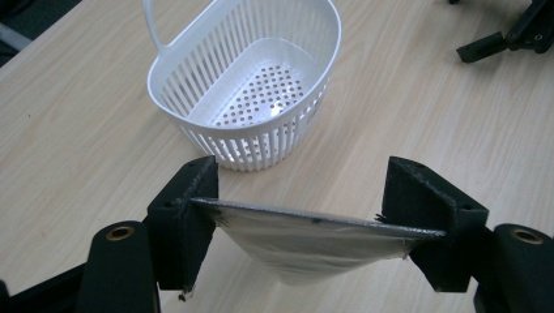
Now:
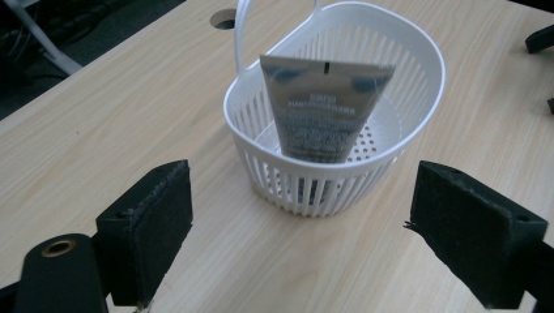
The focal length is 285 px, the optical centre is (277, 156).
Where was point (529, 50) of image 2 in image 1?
[450, 1]
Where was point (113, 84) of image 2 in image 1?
[57, 64]
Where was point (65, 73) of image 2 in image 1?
[15, 49]
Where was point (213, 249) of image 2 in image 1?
hidden
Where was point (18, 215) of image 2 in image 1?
out of view
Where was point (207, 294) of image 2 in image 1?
hidden
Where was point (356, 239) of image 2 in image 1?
[288, 186]
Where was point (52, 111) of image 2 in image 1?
[0, 96]
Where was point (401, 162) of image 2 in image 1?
[329, 116]
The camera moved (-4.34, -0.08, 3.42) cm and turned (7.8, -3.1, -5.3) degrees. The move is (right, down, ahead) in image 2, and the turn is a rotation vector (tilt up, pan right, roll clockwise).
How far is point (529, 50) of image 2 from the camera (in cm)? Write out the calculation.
In image 1: (450, 1)
Lens distortion: small
With the camera's turn undone = (450, 1) rotated by (-7.8, 3.1, 5.3) degrees = (472, 60)
Disparity in x = 472 - 529 = -57 px
Pixels from centre = 472 - 277 = 195 px
Depth = (focal length * move right - pixels from centre * move ahead) / disparity = (285 * (-4.34) - 195 * 3.42) / (-57) = (-1236.9 - 666.9) / (-57) = -1903.8 / (-57) = 33.4 cm
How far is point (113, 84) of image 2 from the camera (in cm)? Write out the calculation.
In image 1: (57, 64)
Lens distortion: small
With the camera's turn undone = (57, 64) rotated by (-7.8, 3.1, 5.3) degrees = (95, 90)
Disparity in x = 95 - 113 = -18 px
Pixels from centre = 95 - 277 = -182 px
Depth = (focal length * move right - pixels from centre * move ahead) / disparity = (285 * (-4.34) - (-182) * 3.42) / (-18) = (-1236.9 - (-622.44)) / (-18) = -614.46 / (-18) = 34.1 cm
